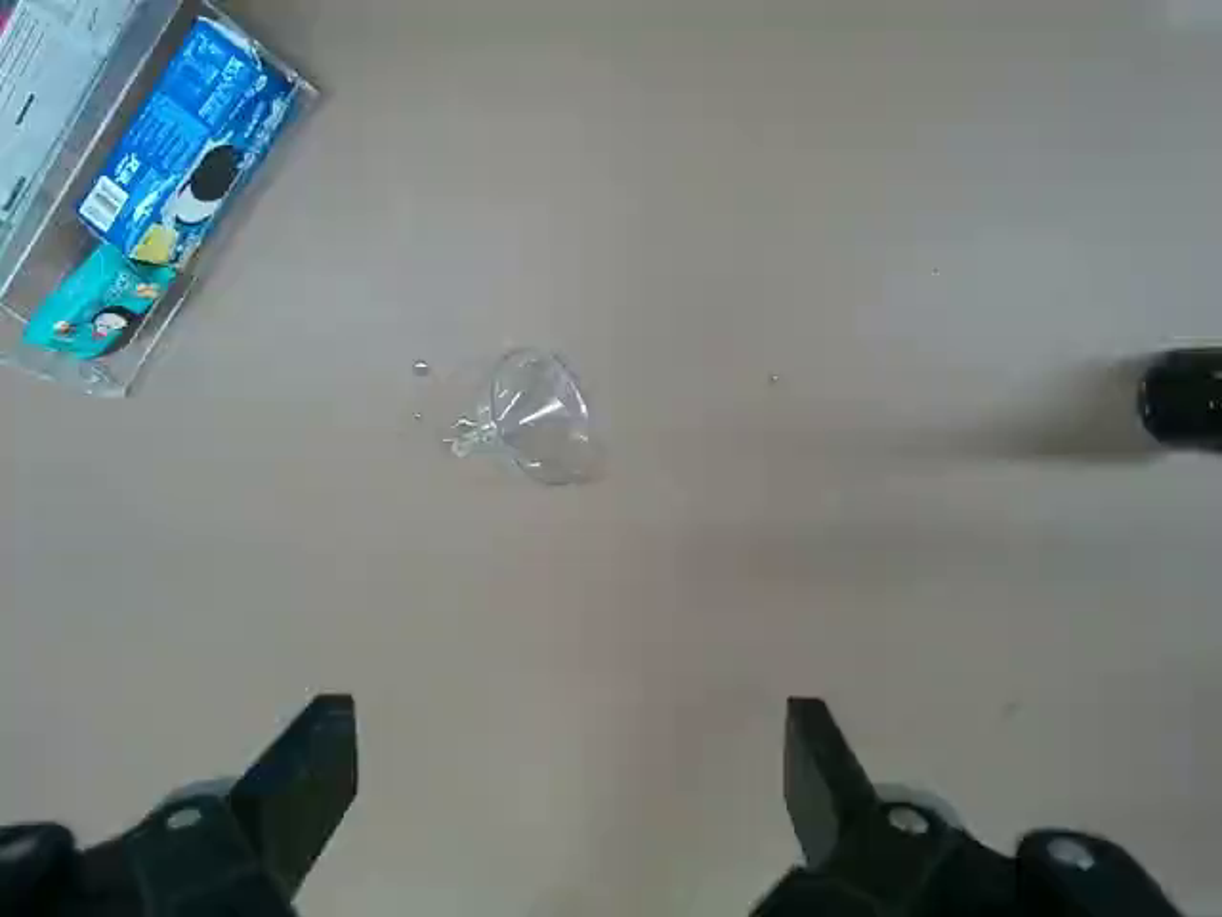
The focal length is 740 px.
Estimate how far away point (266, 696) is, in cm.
68.1
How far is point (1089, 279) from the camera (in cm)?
61.5
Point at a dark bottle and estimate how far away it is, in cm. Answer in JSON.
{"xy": [1180, 383], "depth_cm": 58.8}
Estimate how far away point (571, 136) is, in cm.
60.4
